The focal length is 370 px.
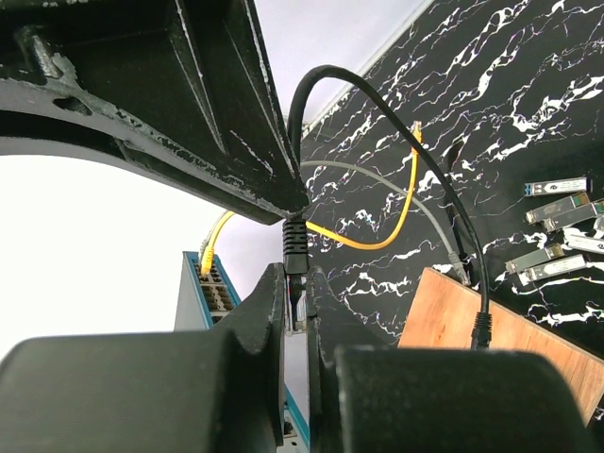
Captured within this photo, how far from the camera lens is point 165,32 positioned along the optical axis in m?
0.11

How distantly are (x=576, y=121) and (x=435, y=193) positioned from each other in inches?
7.06

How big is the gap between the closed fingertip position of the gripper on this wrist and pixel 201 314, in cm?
21.8

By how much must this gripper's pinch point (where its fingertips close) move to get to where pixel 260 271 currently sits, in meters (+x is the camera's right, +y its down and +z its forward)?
(-0.084, 0.064, 0.597)

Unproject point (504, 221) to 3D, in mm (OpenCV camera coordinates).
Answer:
(232, -10, 421)

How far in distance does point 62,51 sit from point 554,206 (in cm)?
41.9

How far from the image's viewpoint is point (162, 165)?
0.13 metres

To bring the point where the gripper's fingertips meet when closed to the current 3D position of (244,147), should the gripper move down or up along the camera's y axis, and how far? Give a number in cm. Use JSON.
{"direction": "up", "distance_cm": 4.7}

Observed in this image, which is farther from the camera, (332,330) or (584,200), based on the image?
(584,200)

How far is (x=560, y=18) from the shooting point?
15.29 inches

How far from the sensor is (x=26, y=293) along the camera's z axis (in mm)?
528

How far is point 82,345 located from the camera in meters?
0.03

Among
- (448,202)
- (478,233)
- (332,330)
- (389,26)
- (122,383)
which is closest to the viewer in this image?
(122,383)

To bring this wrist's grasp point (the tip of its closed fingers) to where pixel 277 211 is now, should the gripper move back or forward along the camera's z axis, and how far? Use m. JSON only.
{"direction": "back", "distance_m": 0.018}

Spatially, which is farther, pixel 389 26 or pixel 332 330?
pixel 389 26

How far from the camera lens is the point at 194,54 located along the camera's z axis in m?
0.11

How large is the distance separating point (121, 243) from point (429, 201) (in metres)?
0.50

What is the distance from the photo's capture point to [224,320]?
91mm

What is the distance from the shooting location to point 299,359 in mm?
729

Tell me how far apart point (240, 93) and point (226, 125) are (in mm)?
13

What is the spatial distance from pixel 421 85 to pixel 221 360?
1.930 feet

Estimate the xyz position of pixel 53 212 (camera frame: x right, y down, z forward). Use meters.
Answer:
(-0.398, -0.027, 0.579)

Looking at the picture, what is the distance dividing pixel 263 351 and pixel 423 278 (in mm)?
466

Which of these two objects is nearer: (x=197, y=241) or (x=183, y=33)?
(x=183, y=33)

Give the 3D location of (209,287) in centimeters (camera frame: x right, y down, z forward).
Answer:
(-10.0, 6.1, 39.1)

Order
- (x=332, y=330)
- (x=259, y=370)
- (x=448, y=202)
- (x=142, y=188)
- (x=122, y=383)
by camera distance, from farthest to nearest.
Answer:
(x=142, y=188), (x=448, y=202), (x=332, y=330), (x=259, y=370), (x=122, y=383)

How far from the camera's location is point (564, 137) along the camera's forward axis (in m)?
0.37
